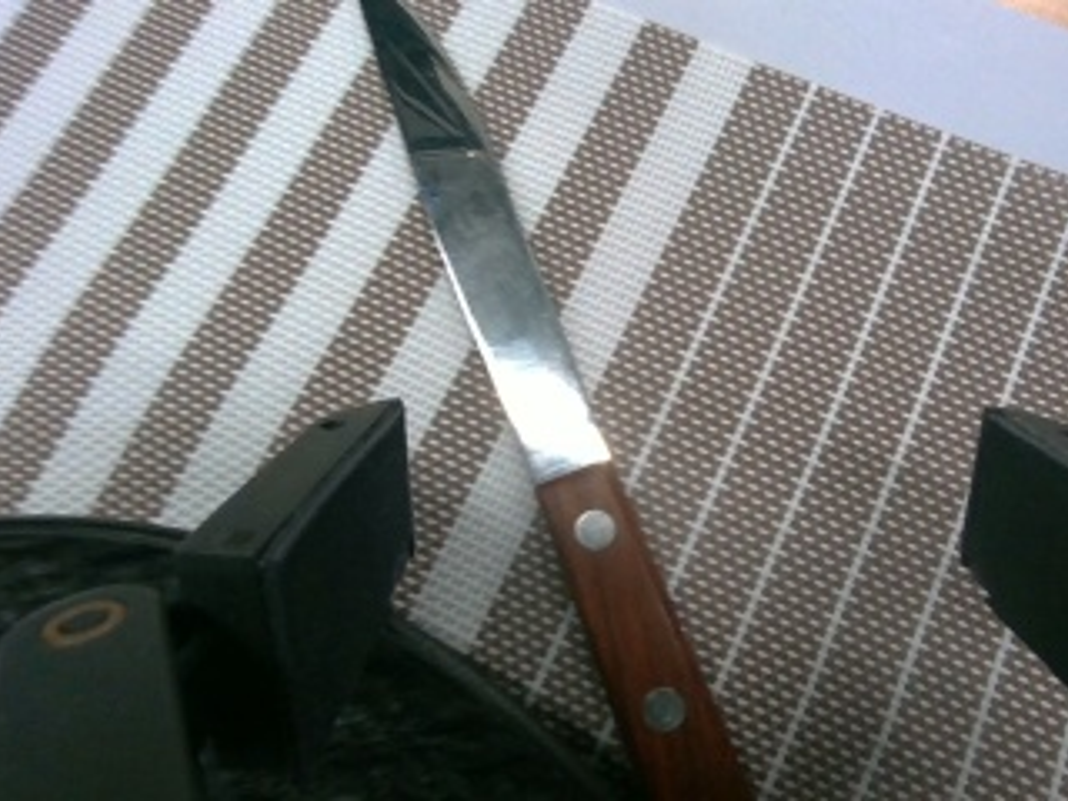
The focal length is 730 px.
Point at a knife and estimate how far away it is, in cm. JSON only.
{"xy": [662, 702], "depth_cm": 10.5}
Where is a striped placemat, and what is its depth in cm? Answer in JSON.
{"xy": [836, 278], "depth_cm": 12.6}
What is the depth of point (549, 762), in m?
0.090
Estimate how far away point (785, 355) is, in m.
0.123
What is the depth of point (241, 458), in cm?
12.1
